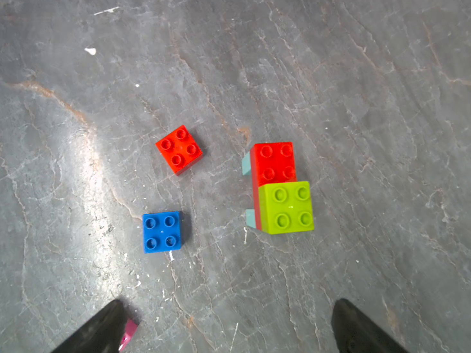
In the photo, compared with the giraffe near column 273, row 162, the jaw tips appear lower.
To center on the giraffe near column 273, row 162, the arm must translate right.
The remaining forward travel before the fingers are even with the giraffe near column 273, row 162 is 3.8 inches.
